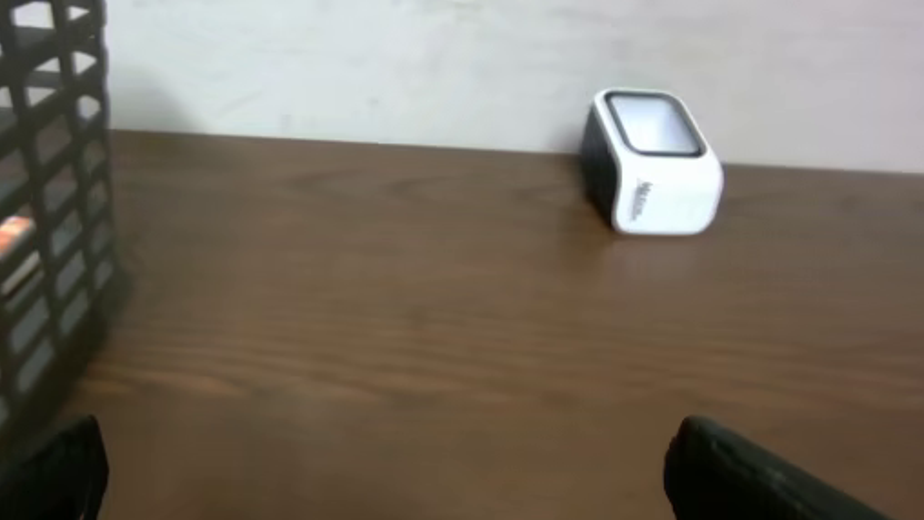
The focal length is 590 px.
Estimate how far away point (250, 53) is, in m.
0.569
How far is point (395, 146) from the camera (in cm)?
61.6
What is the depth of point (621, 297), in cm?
41.6
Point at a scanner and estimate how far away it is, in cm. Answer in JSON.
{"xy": [652, 164], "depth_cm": 46.7}
